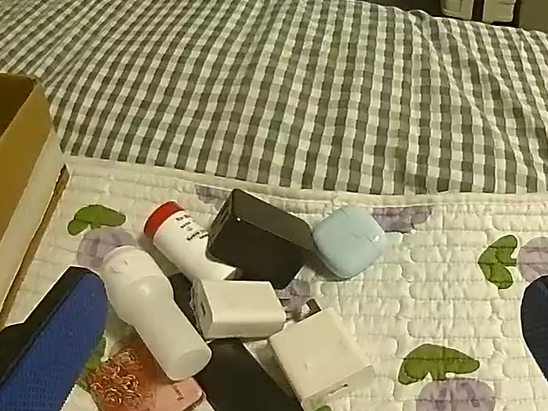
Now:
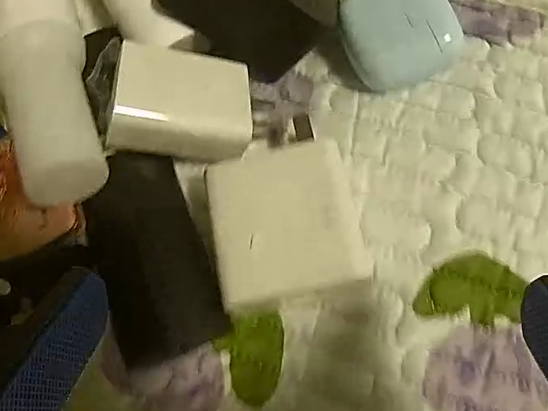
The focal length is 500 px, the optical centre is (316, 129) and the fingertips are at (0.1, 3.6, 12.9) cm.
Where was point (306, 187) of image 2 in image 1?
[325, 333]
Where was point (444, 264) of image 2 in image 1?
[409, 355]
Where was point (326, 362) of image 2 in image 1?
out of view
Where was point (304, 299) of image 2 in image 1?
[339, 393]
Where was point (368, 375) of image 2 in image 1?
out of view
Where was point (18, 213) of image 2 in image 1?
[154, 394]
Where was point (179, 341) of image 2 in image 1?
out of view
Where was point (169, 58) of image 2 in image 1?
[229, 286]
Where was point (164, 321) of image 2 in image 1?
out of view
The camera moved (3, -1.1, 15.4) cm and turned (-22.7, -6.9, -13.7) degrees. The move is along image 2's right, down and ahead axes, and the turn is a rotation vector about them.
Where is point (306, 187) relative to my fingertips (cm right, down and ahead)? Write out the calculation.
Match in image 1: (325, 333)
Lens distortion: too large to triangulate
Estimated depth ~ 16.2 cm
Right of the camera = (x - centre x) * depth / focal length = (306 - 316) * 16.2 / 500 = -0.3 cm
Down from the camera = (y - centre y) * depth / focal length = (187 - 129) * 16.2 / 500 = 1.9 cm
From the fingertips = (right, down, depth) - fingertips = (-0.3, 1.9, 16.2) - (0.1, 3.6, 12.9) = (-0.4, -1.7, 3.3) cm
Between the fingers? no
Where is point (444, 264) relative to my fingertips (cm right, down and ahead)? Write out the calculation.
Match in image 1: (409, 355)
Lens distortion: too large to triangulate
Estimated depth ~ 16.9 cm
Right of the camera ~ 4.6 cm
Down from the camera ~ 4.8 cm
From the fingertips = (right, down, depth) - fingertips = (4.6, 4.8, 16.9) - (0.1, 3.6, 12.9) = (4.5, 1.2, 4.0) cm
Between the fingers? no
